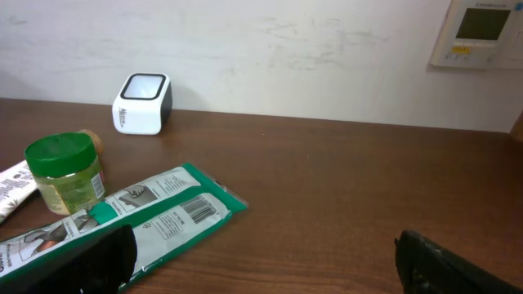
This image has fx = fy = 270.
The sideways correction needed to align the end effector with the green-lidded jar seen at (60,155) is 21.7 cm to the left.
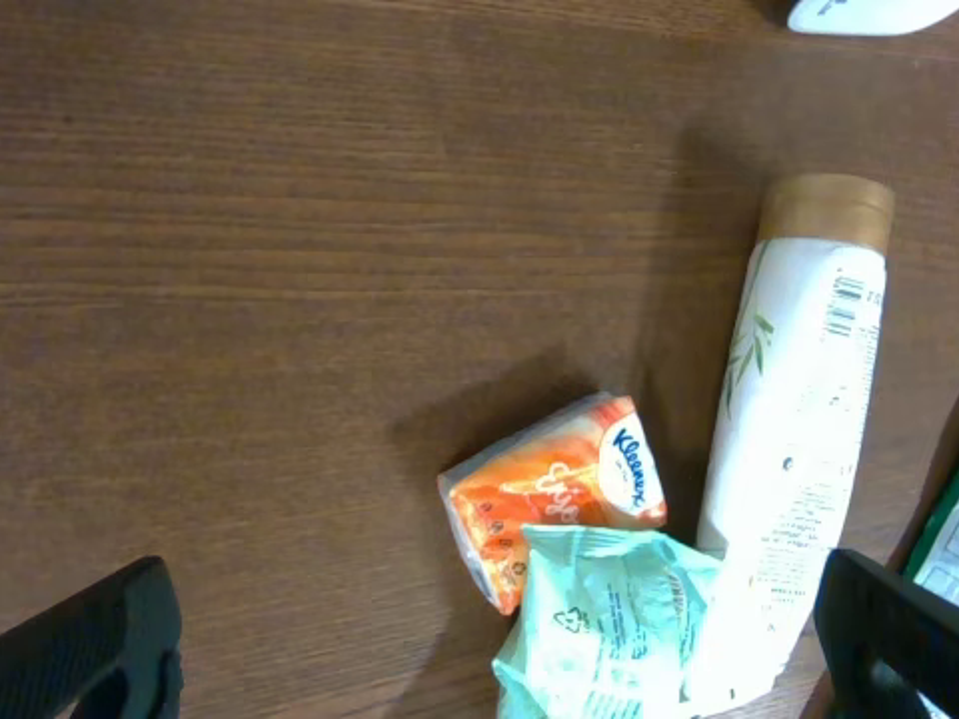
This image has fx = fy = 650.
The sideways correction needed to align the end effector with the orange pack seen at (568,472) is 2.4 cm to the right.
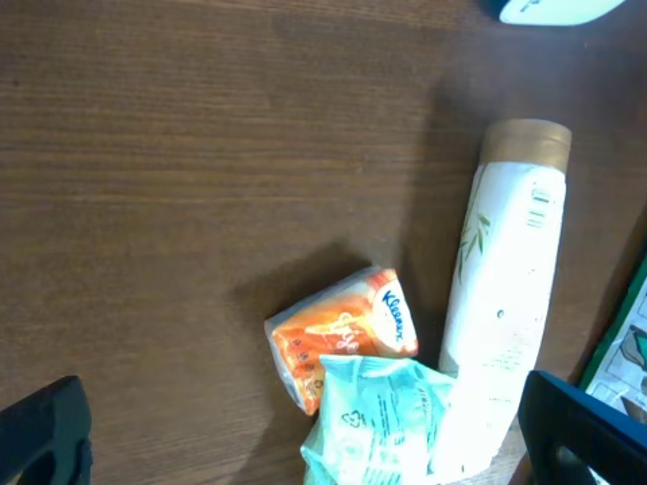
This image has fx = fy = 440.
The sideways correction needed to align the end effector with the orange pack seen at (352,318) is 2.4 cm to the right.
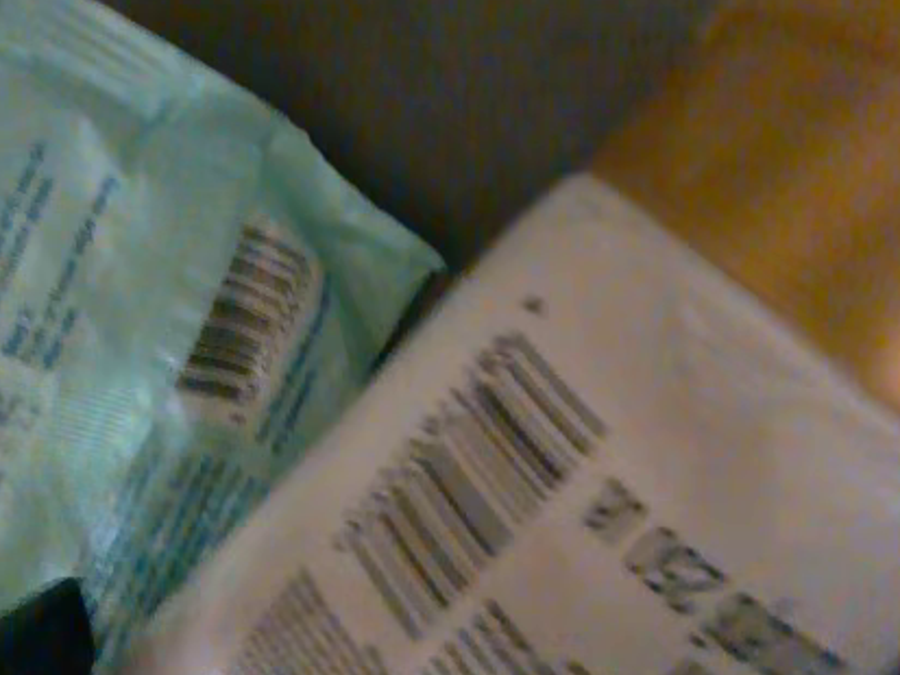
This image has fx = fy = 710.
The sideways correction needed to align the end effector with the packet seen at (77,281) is 4.1 cm to the left.
